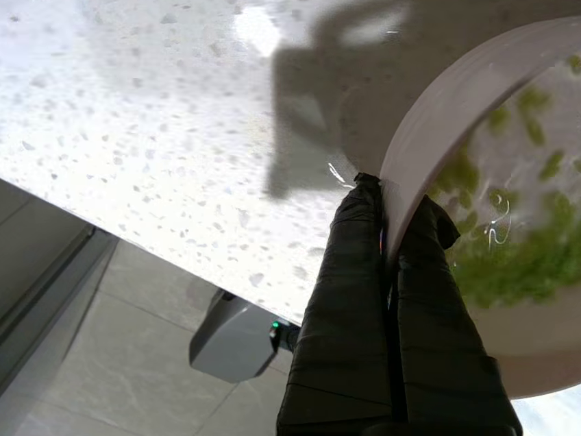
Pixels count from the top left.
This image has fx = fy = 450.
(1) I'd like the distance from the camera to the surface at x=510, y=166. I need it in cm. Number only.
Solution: 15
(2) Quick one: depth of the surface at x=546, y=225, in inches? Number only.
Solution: 6
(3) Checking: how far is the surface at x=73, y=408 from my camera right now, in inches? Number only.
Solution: 60
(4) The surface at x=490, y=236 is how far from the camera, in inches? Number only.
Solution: 6
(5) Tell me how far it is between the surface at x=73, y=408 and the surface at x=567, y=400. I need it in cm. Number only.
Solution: 163
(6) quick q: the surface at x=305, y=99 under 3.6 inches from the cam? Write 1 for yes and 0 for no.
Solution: 0
